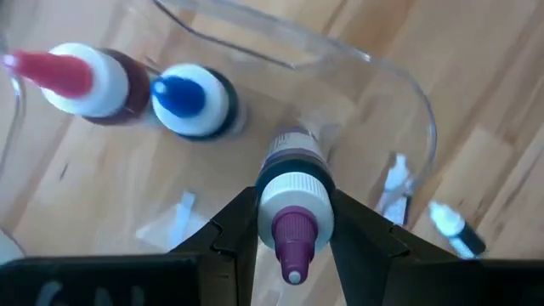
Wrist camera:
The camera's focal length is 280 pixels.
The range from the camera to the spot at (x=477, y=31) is 21.9 cm.
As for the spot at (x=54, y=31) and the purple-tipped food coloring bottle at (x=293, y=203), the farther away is the spot at (x=54, y=31).
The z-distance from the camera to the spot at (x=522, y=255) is 22.4 cm.
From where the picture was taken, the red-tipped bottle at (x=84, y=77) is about 10.9 cm away.
